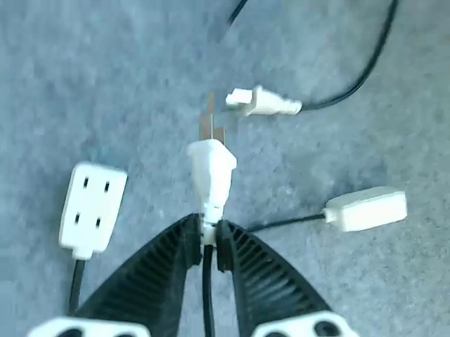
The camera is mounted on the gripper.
Input: Which one is more in the foreground, the white outlet block seen at (x=92, y=206) or the white two-prong plug seen at (x=211, y=169)?
Output: The white two-prong plug.
Input: Before I go further, how long is the white outlet block seen at (x=92, y=206) (centimeters)?
Output: 6.0 cm.
